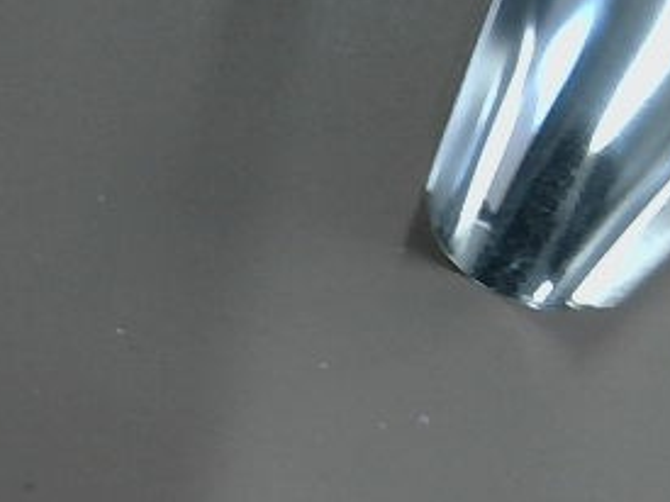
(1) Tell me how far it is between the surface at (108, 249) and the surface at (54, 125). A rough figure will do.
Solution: 45 mm.
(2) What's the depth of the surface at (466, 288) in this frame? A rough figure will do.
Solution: 368 mm.
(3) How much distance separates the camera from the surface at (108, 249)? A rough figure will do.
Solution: 362 mm.
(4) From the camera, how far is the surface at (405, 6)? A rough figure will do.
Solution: 376 mm.
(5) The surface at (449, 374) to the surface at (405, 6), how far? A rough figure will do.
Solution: 120 mm.
